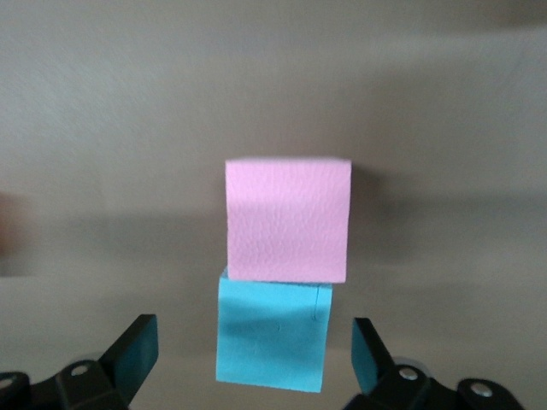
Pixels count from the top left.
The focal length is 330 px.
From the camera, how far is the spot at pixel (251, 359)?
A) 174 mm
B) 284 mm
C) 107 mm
A
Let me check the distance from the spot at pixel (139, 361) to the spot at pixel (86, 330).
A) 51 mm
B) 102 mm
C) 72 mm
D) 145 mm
D
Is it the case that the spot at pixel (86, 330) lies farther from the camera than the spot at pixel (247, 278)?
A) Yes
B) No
A
